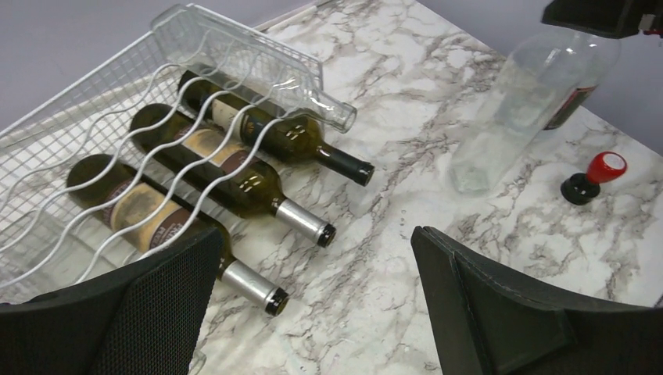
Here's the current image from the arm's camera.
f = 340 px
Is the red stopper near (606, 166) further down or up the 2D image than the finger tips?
In the 2D image, the red stopper near (606, 166) appears further up.

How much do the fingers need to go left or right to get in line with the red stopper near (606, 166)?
For the red stopper near (606, 166): 13.2 in right.

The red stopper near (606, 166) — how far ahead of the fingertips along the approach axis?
That'd be 7.8 in.

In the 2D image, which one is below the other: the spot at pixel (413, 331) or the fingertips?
The spot at pixel (413, 331) appears below the fingertips in the 2D image.

